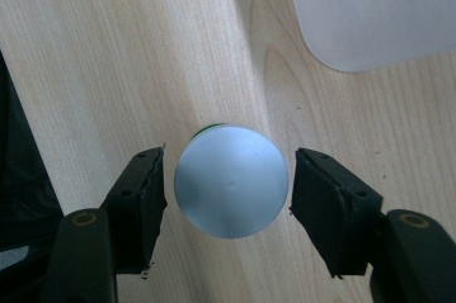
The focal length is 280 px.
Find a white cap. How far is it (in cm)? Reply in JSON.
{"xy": [231, 180], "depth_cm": 9.4}
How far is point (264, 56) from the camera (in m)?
0.142
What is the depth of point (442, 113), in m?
0.146
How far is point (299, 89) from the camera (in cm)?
14.5
